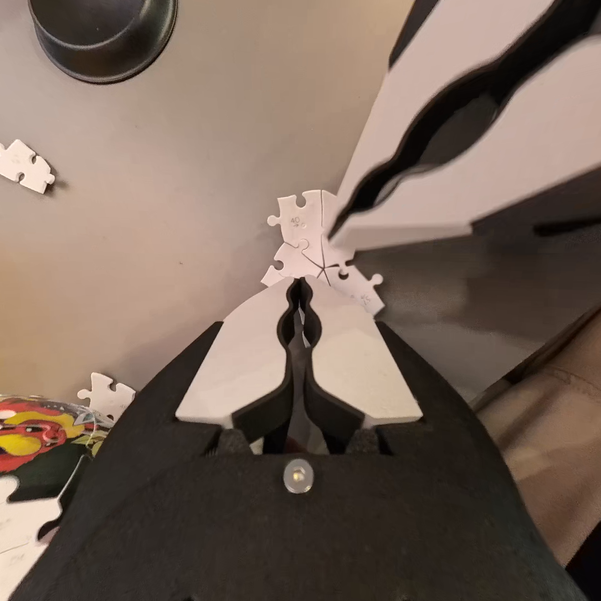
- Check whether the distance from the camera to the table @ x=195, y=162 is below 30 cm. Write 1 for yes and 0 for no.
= 1
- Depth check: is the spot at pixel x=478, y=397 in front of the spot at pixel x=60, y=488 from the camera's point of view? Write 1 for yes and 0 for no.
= 0
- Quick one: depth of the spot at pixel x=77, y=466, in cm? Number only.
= 9.0
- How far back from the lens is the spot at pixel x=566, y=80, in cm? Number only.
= 5.4
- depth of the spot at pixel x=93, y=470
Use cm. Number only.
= 5.3
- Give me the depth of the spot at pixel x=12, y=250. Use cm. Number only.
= 15.8
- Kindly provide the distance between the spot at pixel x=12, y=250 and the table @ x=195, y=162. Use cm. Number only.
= 12.9
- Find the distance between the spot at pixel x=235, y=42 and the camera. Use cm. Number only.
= 15.0
